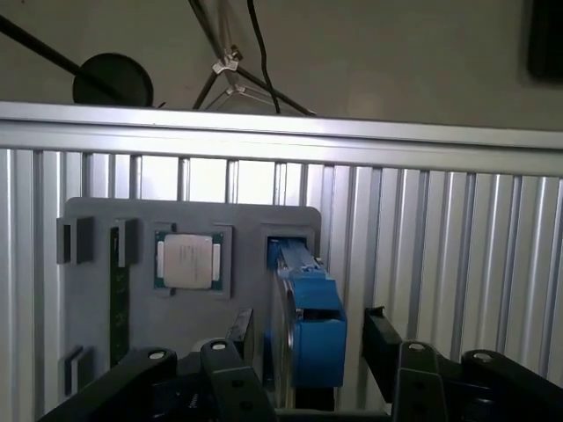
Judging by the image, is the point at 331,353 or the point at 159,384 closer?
the point at 159,384

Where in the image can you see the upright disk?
(286, 338)

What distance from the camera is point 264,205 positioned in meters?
0.281

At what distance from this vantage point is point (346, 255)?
0.960 feet

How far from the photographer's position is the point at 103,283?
0.280 m

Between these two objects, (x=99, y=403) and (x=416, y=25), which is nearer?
(x=99, y=403)

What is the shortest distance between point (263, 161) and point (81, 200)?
151 millimetres

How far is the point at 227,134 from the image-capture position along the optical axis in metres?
0.286

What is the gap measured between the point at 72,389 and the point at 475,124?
1.239 metres

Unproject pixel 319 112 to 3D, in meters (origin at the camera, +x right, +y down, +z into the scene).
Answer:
(0.122, -0.327, 1.104)

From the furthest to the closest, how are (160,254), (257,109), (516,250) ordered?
(257,109), (516,250), (160,254)

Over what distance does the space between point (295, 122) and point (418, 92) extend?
98.1 centimetres

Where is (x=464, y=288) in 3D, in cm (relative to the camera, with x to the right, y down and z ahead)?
(15.7, 6.3, 29.6)

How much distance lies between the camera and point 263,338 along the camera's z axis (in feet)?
0.924

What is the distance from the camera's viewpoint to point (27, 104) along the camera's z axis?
0.278m

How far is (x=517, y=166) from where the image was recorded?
0.295 metres

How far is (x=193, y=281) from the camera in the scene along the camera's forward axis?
272 mm

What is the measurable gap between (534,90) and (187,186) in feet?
4.196
